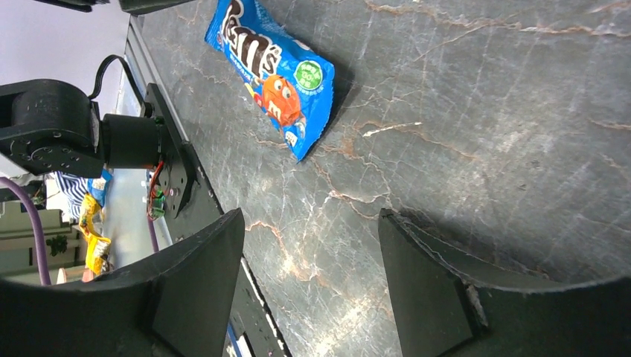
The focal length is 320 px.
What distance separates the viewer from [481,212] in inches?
4.86

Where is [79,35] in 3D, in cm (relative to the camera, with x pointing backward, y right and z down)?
(-53.9, -39.7, -24.4)

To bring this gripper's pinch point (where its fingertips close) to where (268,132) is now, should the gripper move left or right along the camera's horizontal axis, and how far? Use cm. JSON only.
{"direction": "left", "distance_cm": 3.1}

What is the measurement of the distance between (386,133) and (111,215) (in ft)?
2.375

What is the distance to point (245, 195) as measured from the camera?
25.9cm

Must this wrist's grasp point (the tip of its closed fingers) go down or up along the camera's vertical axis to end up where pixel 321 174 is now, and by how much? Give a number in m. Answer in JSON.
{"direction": "up", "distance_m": 0.020}

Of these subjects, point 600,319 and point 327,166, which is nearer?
point 600,319

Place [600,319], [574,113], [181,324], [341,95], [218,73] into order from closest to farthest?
[600,319]
[181,324]
[574,113]
[341,95]
[218,73]

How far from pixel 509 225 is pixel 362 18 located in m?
0.122

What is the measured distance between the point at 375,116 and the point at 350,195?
4.4 cm

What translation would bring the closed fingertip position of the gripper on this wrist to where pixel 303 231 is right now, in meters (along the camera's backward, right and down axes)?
(-0.055, -0.005, 0.016)

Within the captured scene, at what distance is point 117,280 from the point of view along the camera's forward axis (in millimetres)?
69

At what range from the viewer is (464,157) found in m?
0.128

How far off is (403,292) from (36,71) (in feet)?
2.289

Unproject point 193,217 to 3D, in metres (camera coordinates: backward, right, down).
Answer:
(-0.338, -0.127, 0.040)

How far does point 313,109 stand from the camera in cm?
18.2

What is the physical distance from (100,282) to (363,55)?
0.491ft

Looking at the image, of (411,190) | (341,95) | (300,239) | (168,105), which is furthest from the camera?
(168,105)

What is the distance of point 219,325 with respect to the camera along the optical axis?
110 mm

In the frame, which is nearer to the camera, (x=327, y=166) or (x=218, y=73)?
(x=327, y=166)

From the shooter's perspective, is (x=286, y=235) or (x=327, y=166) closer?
(x=327, y=166)

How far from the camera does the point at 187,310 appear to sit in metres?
0.083

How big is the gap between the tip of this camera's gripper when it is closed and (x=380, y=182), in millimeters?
39

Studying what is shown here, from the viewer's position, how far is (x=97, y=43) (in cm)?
56.2

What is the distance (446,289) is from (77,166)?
1.208 ft

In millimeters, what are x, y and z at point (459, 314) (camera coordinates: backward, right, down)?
(-67, 31, 28)

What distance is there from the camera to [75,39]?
54.0 centimetres
